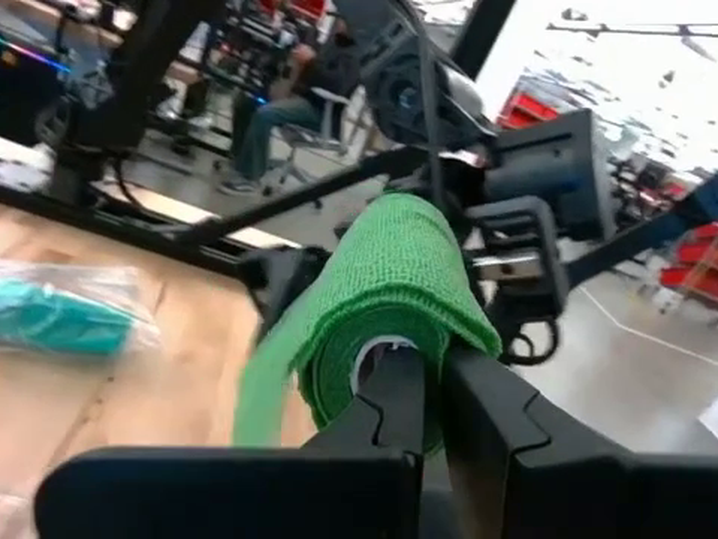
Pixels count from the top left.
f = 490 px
> is point [679, 69] further away than 2 metres from cam
Write 1 for yes and 0 for no.
1
> Which one is more in the foreground, point [47, 65] or point [618, 56]?
That would be point [47, 65].
> Estimate the camera's range to point [471, 425].
It's 0.073 metres away.
> How far away does point [419, 65] sit from the point where this was shot?
Looks like 0.305 metres.
> What is the true 3D distance from point [679, 69] to point [47, 65]?
Looks like 4.607 metres.
